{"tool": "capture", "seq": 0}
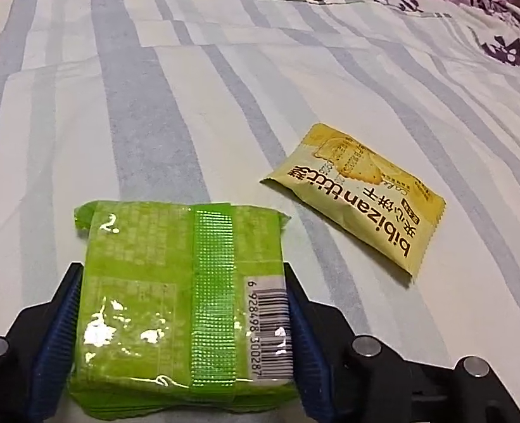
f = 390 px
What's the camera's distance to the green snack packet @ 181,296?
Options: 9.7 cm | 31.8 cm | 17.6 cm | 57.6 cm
9.7 cm
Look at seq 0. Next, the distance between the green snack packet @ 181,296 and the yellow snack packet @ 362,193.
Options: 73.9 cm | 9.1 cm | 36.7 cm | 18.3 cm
9.1 cm
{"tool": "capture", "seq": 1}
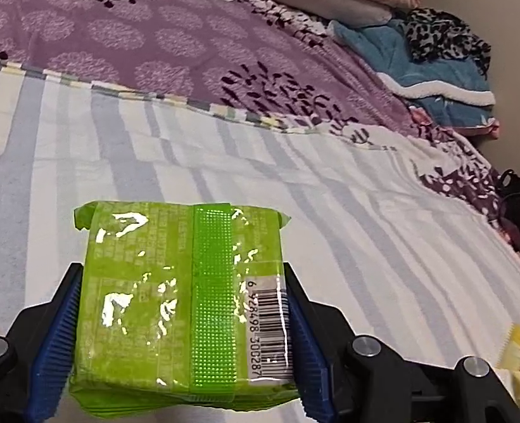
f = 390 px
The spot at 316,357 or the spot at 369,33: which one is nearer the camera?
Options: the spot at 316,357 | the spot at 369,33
the spot at 316,357
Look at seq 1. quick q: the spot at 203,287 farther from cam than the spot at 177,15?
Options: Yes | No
No
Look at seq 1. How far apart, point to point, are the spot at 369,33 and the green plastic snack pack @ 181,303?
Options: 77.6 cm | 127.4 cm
127.4 cm
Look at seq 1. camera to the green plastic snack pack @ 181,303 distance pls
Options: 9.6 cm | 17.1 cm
9.6 cm
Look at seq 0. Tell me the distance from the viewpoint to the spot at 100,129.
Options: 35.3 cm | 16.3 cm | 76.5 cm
16.3 cm
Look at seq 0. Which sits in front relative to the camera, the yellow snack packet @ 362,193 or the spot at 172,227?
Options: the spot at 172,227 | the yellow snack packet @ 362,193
the spot at 172,227
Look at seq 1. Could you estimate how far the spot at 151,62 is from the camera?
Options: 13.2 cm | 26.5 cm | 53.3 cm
53.3 cm
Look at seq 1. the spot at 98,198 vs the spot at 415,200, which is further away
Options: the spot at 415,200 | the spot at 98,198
the spot at 415,200
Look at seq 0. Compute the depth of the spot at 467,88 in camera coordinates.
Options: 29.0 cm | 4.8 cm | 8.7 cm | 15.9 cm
29.0 cm
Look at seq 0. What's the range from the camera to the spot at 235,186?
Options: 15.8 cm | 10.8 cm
15.8 cm
